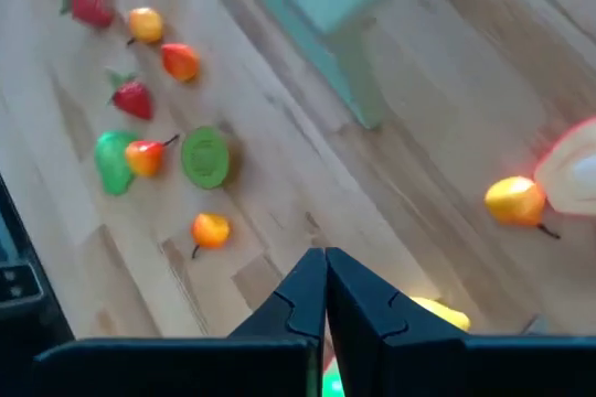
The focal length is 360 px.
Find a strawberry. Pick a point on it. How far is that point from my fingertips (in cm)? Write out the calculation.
Where the fingertips would meet: at (329, 259), depth ~ 10.9 cm
Strawberry: at (131, 94), depth ~ 32.1 cm
Forward = object depth - fingertip depth = 32.1 - 10.9 = 21.2 cm
Right of the fingertips ~ -15.8 cm
Down from the fingertips ~ -11.2 cm
Distance = sqrt(forward**2 + right**2 + down**2) = sqrt(21.2**2 + (-15.8)**2 + (-11.2)**2) = 28.7 cm
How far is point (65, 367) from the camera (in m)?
0.035
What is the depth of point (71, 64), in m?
0.379
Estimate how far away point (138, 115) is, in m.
0.334
